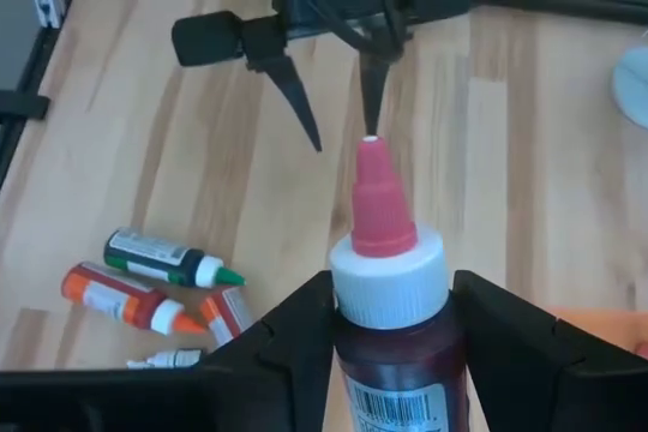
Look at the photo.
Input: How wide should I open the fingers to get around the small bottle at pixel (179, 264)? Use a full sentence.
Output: A gripper closing on the small bottle at pixel (179, 264) needs an opening of about 3.1 centimetres.
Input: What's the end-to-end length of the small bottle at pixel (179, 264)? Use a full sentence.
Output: Judging from the image, the small bottle at pixel (179, 264) is about 12.0 centimetres long.
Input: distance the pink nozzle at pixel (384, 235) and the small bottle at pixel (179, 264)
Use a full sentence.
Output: Between the pink nozzle at pixel (384, 235) and the small bottle at pixel (179, 264), the distance is 29.1 centimetres.
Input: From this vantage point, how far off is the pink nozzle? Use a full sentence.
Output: The distance between the lens and the pink nozzle is 8.6 centimetres.
